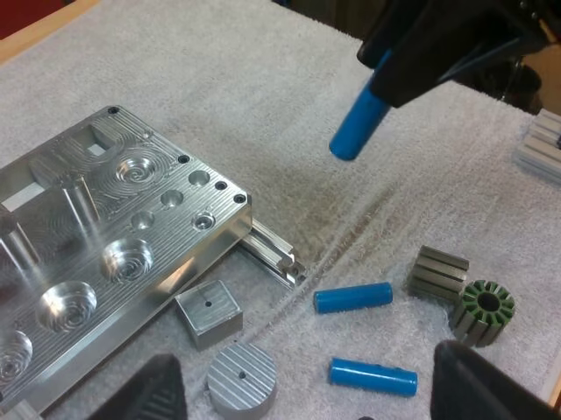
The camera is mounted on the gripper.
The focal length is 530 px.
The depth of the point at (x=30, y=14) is 0.710 m.
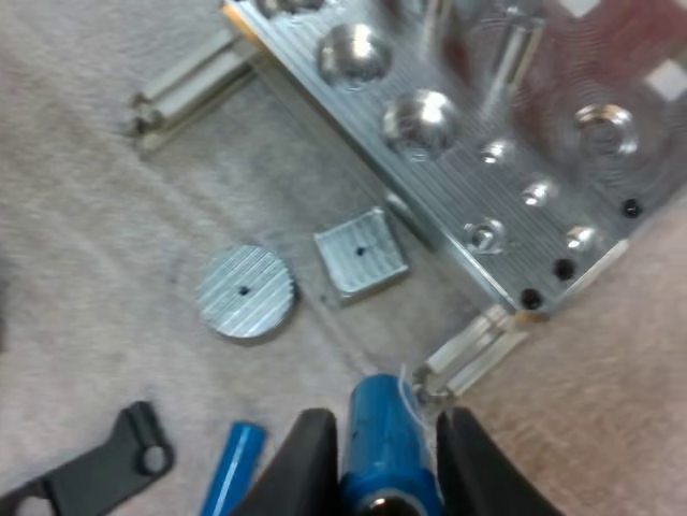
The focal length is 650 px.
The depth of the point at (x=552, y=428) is 0.349 m.
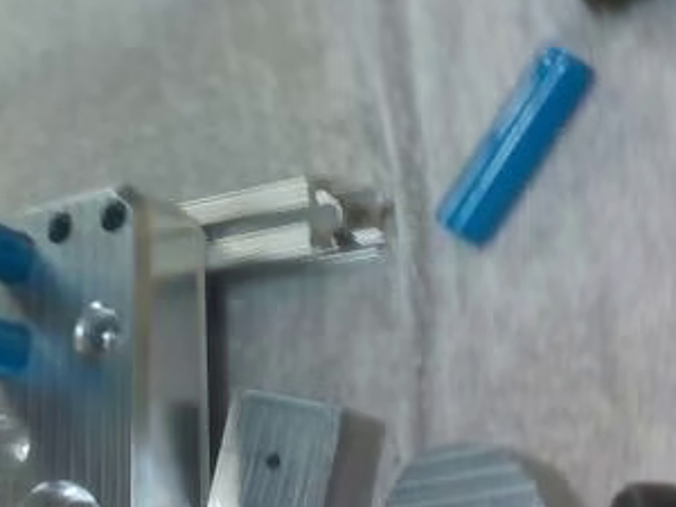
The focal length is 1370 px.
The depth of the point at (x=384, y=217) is 0.445 m.
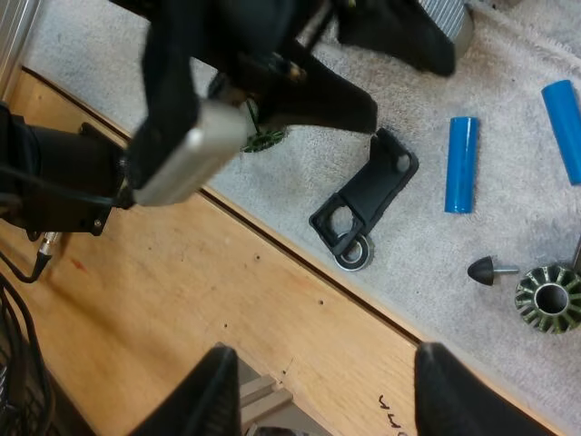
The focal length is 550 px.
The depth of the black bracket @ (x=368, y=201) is 0.408 m.
